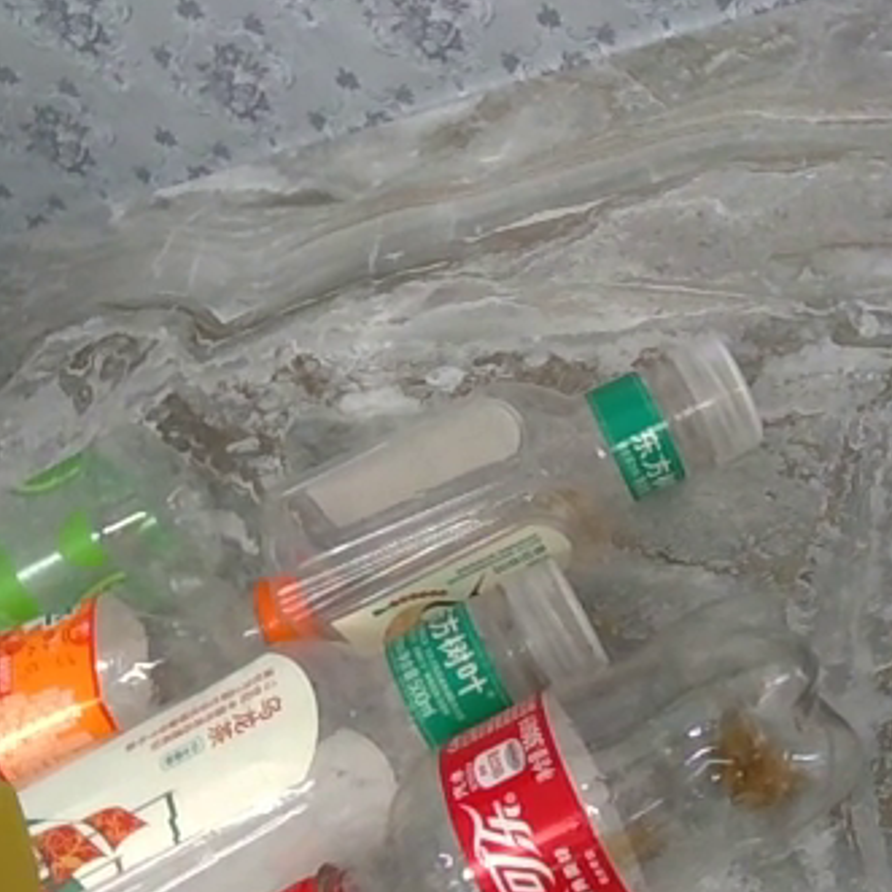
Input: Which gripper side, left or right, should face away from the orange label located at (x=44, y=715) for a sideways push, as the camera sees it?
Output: right
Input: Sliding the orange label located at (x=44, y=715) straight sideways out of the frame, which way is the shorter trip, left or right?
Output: left
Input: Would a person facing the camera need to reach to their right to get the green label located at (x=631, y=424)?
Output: no
